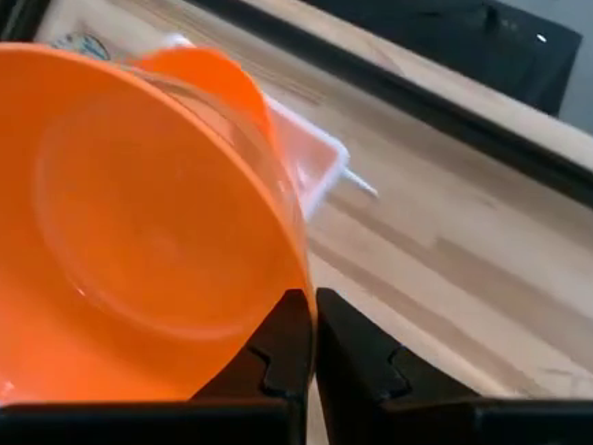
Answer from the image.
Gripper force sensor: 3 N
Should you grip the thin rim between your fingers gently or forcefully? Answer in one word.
Gently
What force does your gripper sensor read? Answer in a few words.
3 N
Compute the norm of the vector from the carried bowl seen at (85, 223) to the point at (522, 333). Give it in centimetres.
The straight-line distance between the carried bowl seen at (85, 223) and the point at (522, 333) is 31.5 cm.
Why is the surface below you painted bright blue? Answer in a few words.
It isn't blue; it's light wood-coloured.
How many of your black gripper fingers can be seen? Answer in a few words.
Two fingers
